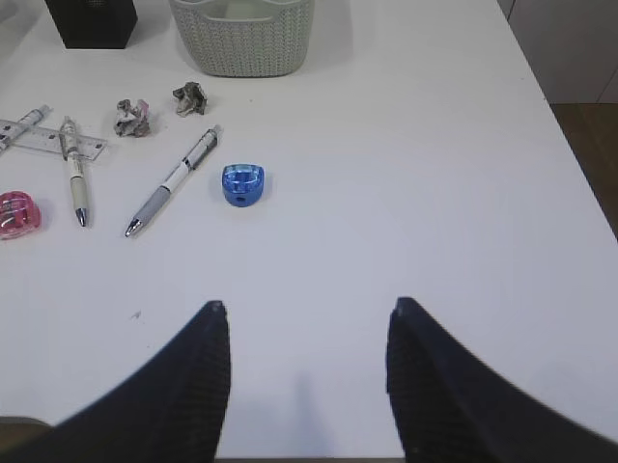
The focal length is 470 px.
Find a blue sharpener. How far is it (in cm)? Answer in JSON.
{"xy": [243, 178], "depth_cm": 42.5}
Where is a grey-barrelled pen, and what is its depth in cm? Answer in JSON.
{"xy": [209, 140], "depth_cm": 46.5}
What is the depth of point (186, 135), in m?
0.481
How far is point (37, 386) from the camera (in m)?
0.327
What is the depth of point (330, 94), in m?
0.524
